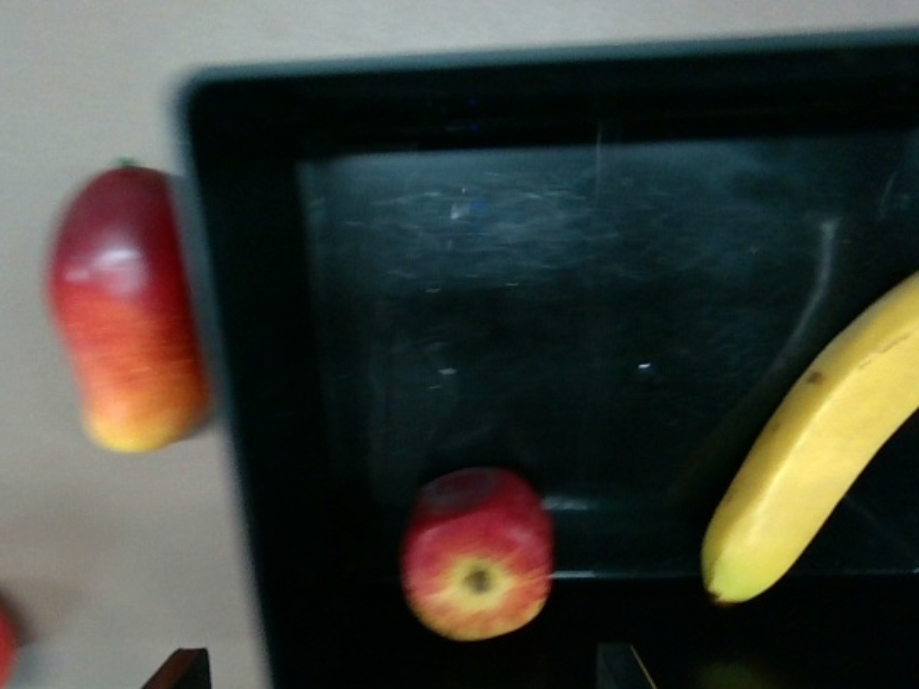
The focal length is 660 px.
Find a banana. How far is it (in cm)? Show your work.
Position in the image: (850, 439)
Edge pixels: (802, 377), (880, 448)
Size in the image = √((880 − 802)² + (448 − 377)²) = 105 px
Physical size ≈ 4.3 cm
Distance = focal length × physical size ÷ size in the image = 660 × 4.3 ÷ 105 = 27.0 cm
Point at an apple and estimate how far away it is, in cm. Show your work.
Position in the image: (480, 553)
Edge pixels: (477, 468), (477, 640)
Size in the image = 640 − 468 = 172 px
Physical size ≈ 7.4 cm
Distance = focal length × physical size ÷ size in the image = 660 × 7.4 ÷ 172 = 28.4 cm
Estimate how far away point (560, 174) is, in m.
0.274
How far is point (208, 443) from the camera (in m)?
0.327
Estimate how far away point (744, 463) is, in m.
0.295
